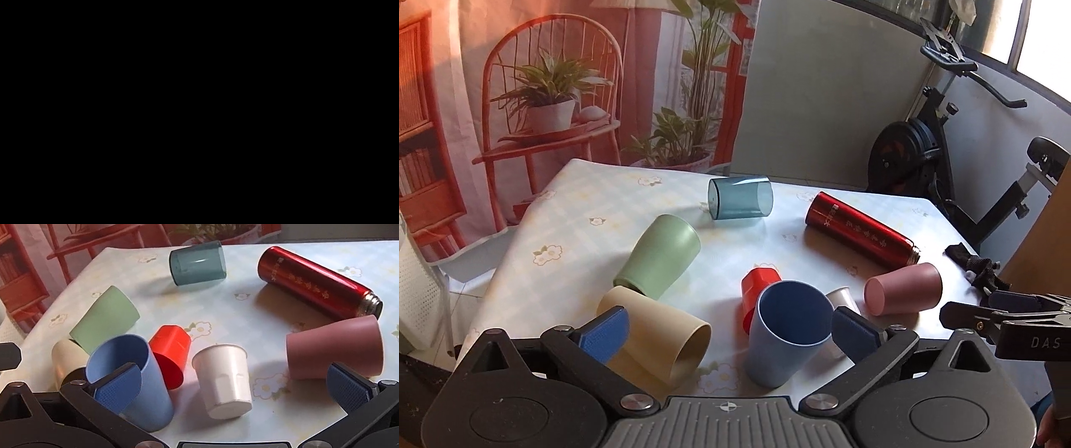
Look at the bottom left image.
3.3 cm: is the white cup at pixel 224,384 wider than that? Answer in JSON. Answer: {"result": true}
Estimate the camera's range to the red cup at pixel 171,353. Give it in cm. Answer in JSON. Answer: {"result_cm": 31.6}
Set the gripper width for the red thermos at pixel 318,287: how wide is it in cm? Answer in JSON. Answer: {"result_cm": 5.5}
What depth would a depth sensor at the camera report for the white cup at pixel 224,384 in cm? Answer in JSON. Answer: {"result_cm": 27.6}
If I'm looking through this camera, how far away is the pink cup at pixel 335,348 in cm? Answer in JSON. Answer: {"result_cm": 27.9}
